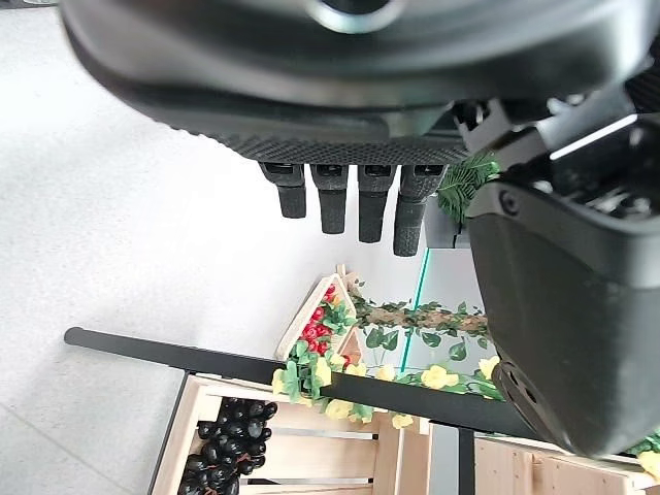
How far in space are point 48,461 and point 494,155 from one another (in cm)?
80.3

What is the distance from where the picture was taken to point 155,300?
28.16 inches

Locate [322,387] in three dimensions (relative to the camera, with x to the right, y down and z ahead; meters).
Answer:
(-0.026, 0.142, 0.342)

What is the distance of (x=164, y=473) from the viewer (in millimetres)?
327

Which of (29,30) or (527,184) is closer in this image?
(527,184)

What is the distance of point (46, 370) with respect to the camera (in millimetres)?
529

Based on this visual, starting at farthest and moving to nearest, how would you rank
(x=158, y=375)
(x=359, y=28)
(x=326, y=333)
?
(x=326, y=333) → (x=158, y=375) → (x=359, y=28)

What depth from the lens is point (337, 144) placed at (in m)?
0.07

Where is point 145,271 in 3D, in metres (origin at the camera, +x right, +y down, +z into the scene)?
(-0.446, 0.030, 0.696)

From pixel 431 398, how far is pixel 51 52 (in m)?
0.82

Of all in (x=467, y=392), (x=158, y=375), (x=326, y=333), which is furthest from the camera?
(x=326, y=333)

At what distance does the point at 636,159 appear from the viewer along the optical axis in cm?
5.2

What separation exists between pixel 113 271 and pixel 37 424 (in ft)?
0.93

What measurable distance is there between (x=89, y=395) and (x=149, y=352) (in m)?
0.26

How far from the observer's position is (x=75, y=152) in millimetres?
578

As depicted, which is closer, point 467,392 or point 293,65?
point 293,65

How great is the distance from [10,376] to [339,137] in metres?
0.71

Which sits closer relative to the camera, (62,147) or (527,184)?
(527,184)

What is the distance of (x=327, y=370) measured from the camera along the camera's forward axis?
0.35m

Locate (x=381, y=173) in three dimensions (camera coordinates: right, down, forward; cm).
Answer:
(1.3, -3.1, 11.6)

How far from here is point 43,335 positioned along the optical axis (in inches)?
20.79

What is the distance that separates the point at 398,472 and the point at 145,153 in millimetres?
813

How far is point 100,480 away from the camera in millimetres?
598
